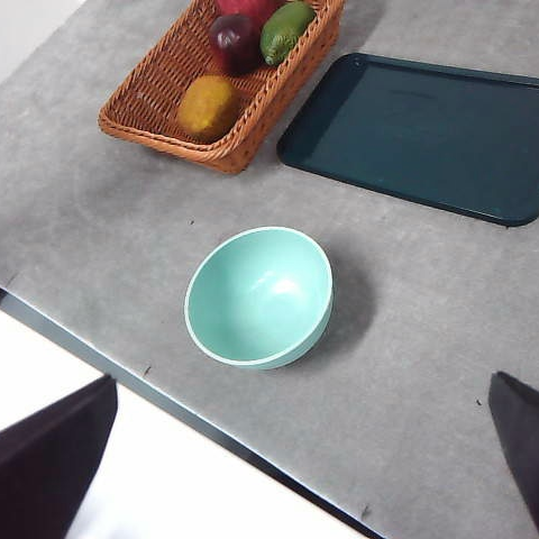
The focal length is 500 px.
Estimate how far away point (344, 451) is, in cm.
36.3
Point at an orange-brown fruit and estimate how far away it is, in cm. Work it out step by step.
Pixel: (207, 107)
Edges: (189, 136), (229, 80)
Size in pixels = sqrt((229 - 189)^2 + (136 - 80)^2) = 69 px
Physical size: about 7.2 cm
Distance = focal length * physical size / size in pixels = 500 * 7.2 / 69 = 52.2 cm
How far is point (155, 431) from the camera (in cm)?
41.6
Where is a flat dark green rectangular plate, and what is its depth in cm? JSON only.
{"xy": [435, 135], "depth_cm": 48.3}
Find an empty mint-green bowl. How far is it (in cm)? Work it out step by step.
Pixel: (258, 297)
Edges: (185, 298), (334, 298)
Size in pixels = 334 - 185 = 149 px
Physical size: about 11.9 cm
Distance = focal length * physical size / size in pixels = 500 * 11.9 / 149 = 39.9 cm
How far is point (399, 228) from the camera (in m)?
0.446
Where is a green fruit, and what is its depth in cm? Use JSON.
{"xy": [285, 29], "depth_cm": 54.3}
